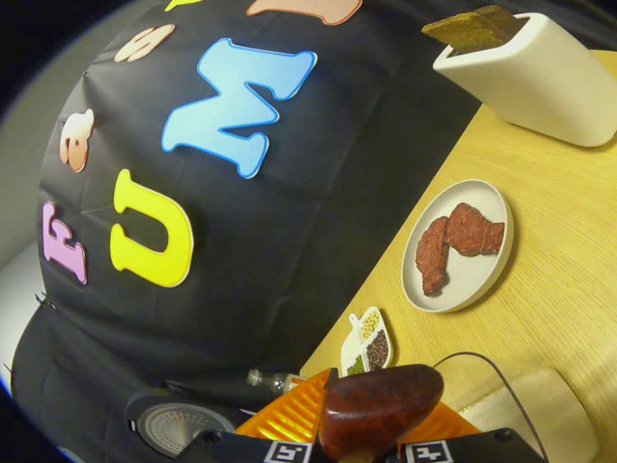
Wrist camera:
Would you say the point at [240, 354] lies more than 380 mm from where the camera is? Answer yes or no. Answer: yes
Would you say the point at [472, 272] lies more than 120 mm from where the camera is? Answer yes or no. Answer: yes
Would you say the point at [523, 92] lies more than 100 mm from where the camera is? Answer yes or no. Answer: yes
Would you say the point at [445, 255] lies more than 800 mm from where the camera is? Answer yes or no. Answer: no
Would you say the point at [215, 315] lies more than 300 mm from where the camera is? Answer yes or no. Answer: yes
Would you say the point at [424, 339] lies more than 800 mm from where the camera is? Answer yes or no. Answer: no
